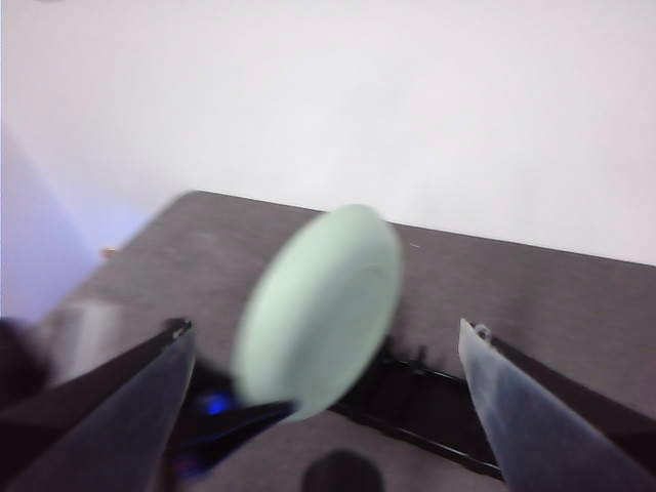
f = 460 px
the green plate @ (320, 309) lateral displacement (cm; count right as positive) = -1.2
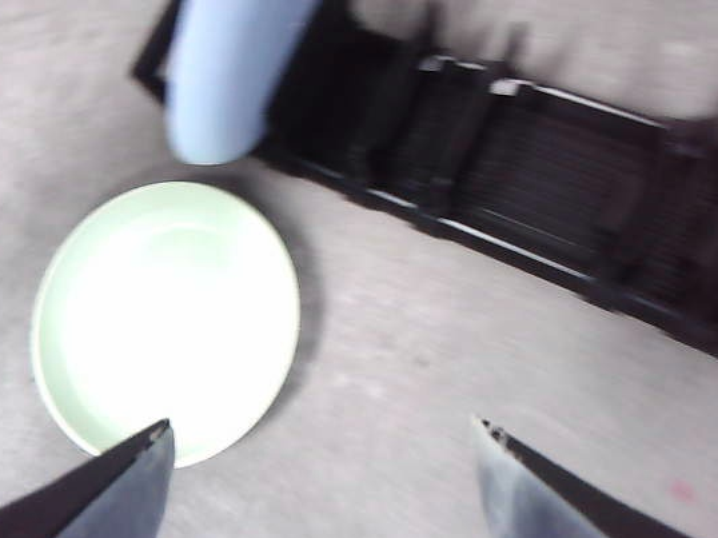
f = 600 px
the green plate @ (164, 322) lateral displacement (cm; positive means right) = -12.3
